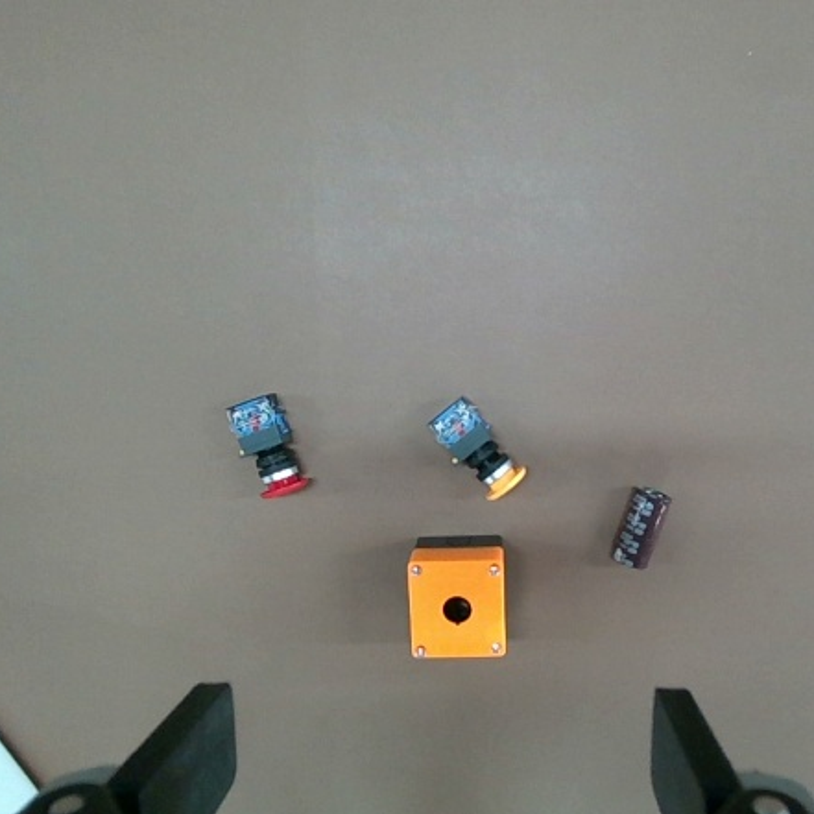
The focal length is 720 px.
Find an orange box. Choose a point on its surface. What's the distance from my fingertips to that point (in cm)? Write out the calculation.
Where the fingertips would meet: at (450, 705), depth ≈ 16.4 cm
Orange box: at (453, 571), depth ≈ 53.8 cm
Forward = object depth - fingertip depth = 53.8 - 16.4 = 37.4 cm
Right of the fingertips ≈ -2.2 cm
Down from the fingertips ≈ 3.5 cm
Total distance = √(forward² + right² + down²) = √(37.4² + (-2.2)² + 3.5²) = 37.6 cm
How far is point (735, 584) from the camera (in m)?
0.604
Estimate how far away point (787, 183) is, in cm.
54.2
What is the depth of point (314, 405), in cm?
57.4
